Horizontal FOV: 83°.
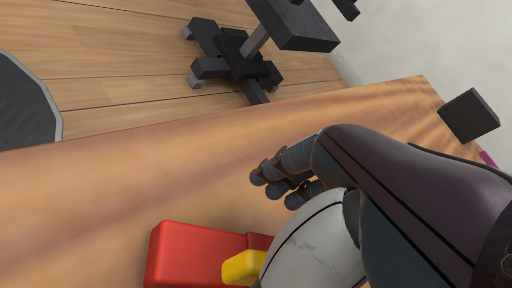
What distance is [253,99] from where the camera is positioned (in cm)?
150.6

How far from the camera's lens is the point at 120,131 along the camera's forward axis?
7.25 inches

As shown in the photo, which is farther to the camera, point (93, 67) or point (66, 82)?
point (93, 67)

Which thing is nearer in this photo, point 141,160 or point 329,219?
point 329,219

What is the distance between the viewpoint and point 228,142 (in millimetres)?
240

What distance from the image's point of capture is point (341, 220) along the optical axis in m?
0.072

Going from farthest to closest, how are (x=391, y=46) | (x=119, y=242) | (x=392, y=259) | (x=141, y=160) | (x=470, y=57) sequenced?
(x=391, y=46)
(x=470, y=57)
(x=141, y=160)
(x=119, y=242)
(x=392, y=259)

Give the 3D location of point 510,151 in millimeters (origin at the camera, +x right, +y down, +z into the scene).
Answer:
(1921, 57, 2201)

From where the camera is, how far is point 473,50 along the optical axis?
220.5 centimetres

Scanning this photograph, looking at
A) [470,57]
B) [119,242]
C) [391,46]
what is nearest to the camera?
[119,242]

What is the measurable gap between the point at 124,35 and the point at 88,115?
19.41 inches

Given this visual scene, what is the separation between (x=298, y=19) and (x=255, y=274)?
4.183ft

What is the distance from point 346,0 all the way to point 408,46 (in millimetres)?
1350

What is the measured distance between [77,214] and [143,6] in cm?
161.0

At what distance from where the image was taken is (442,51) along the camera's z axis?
2.322 metres

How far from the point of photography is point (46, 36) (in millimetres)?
1051

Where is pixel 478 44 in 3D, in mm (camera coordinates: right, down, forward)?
(1664, -744, 2180)

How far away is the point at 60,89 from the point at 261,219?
1034 mm

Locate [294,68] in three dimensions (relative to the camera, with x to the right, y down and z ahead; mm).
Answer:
(296, -580, 2240)

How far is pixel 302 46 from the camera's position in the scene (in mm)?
1243

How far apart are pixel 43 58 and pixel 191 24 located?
732 millimetres

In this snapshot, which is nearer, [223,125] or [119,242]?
[119,242]

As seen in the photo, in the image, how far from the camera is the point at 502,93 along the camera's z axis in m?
2.157
